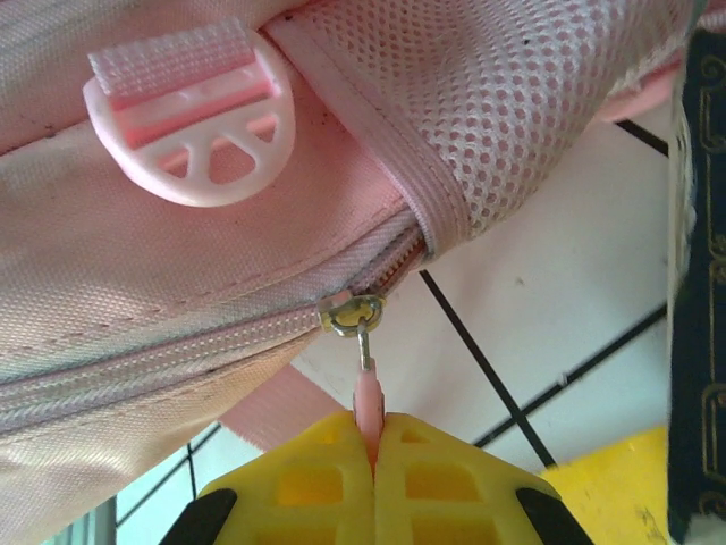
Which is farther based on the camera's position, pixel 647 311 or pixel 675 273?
pixel 647 311

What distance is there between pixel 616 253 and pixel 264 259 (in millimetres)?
130

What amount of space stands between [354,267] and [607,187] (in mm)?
126

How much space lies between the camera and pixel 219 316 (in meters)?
0.084

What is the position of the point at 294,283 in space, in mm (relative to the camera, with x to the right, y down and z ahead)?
(-13, 1, 88)

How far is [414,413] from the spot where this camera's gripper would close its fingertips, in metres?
0.105

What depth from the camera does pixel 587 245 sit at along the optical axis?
16.6cm

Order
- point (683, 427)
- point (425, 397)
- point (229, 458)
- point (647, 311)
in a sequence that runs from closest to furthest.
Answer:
point (683, 427) → point (647, 311) → point (425, 397) → point (229, 458)

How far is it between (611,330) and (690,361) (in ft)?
0.131

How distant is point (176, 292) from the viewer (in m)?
0.082

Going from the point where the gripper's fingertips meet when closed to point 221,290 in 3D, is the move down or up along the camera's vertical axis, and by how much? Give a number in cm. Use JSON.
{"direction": "up", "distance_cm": 3.2}

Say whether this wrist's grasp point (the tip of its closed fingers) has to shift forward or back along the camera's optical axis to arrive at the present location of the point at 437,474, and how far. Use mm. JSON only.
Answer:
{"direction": "back", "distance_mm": 23}

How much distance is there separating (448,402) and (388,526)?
135 mm

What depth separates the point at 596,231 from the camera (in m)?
0.166

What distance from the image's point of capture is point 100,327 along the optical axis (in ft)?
0.257

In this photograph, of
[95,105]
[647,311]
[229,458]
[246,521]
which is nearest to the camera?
[246,521]

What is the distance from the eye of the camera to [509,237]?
0.189m

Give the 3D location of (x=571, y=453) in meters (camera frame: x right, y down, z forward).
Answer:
(0.069, 0.058, 0.148)

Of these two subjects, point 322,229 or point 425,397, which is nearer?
point 322,229

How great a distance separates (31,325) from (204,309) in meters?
0.029

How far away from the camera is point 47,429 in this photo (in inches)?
3.17

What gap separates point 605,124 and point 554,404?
111mm

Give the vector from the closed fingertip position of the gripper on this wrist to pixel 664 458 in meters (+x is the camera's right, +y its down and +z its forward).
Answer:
(0.079, 0.014, 0.026)

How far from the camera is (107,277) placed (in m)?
0.080

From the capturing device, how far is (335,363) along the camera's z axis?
23.2 cm

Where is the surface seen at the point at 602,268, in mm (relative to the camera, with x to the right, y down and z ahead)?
(86, -3, 160)

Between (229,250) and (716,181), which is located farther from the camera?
(716,181)
